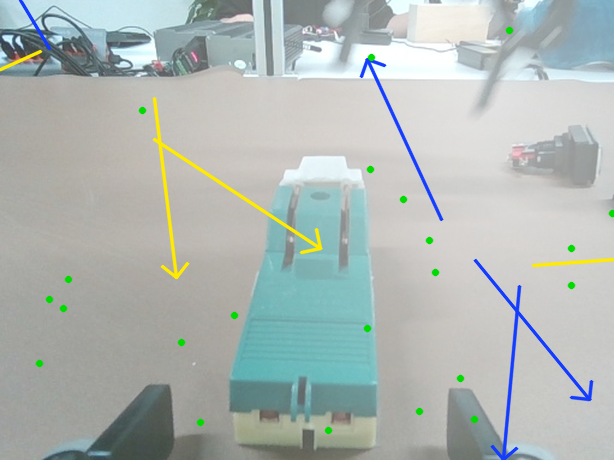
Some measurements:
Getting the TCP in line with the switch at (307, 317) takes 0.1 cm left and 3.6 cm up.
